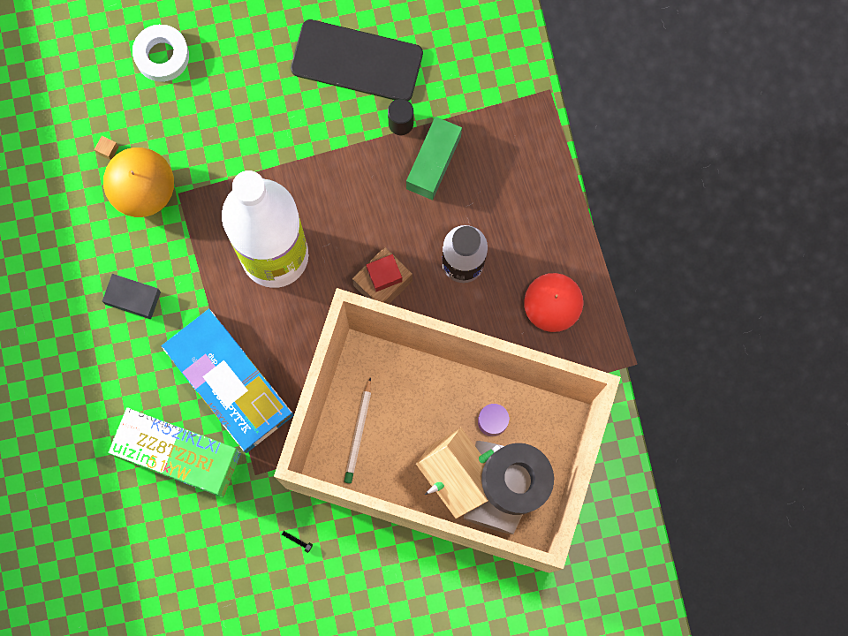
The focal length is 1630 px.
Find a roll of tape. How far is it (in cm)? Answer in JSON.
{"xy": [535, 471], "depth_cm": 166.9}
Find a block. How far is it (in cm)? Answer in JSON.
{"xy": [455, 472], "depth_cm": 167.1}
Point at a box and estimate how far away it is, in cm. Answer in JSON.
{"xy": [175, 452], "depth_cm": 174.1}
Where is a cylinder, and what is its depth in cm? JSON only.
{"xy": [493, 420], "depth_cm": 177.0}
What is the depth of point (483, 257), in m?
1.753
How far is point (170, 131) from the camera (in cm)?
185.9
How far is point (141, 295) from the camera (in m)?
1.803
